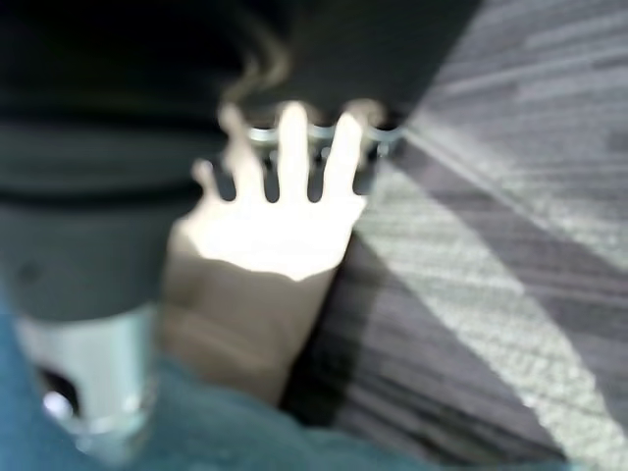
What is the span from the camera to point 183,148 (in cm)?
6.8

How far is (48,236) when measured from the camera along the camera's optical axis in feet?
0.217

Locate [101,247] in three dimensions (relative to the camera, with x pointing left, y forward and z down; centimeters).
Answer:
(4.6, 7.3, -0.1)

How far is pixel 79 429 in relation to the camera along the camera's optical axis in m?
0.115

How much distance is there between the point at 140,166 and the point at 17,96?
2.1 centimetres

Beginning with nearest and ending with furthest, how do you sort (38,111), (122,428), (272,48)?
(38,111)
(272,48)
(122,428)

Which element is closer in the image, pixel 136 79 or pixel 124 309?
pixel 136 79

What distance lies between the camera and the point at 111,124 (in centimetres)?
5.7

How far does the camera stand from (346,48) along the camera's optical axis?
0.219 ft

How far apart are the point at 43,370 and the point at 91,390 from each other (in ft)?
0.057

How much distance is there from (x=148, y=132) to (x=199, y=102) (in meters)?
0.012

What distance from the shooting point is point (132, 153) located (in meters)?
0.062

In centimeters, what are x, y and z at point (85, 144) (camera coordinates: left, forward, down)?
(3.9, 5.7, -2.0)

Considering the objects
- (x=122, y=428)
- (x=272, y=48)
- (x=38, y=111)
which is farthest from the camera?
(x=122, y=428)

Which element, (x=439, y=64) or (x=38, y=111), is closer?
(x=38, y=111)

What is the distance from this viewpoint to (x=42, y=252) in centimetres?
6.9

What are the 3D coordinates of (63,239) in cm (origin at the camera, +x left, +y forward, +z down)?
(5.1, 6.7, -0.2)

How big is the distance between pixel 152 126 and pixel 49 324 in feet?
0.190

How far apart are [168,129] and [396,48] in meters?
0.052

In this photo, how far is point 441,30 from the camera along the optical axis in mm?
62

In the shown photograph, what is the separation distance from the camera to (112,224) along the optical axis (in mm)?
68

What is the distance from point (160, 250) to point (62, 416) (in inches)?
2.50

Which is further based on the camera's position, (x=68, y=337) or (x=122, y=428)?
(x=122, y=428)
